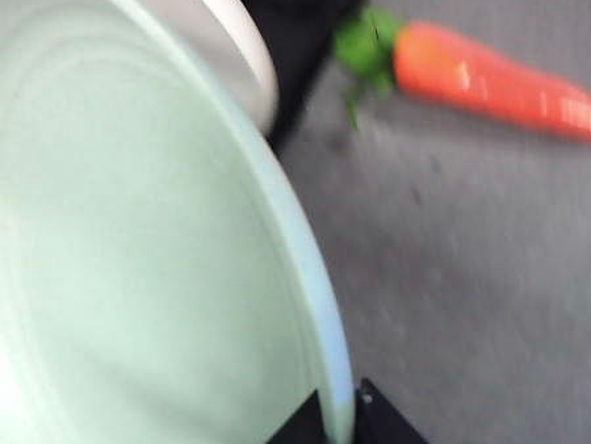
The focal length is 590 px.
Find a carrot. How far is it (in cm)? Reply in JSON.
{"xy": [436, 65], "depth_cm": 35.6}
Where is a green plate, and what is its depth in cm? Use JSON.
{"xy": [130, 294], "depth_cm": 17.9}
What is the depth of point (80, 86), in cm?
15.8
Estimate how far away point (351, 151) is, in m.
0.408
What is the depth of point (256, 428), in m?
0.158
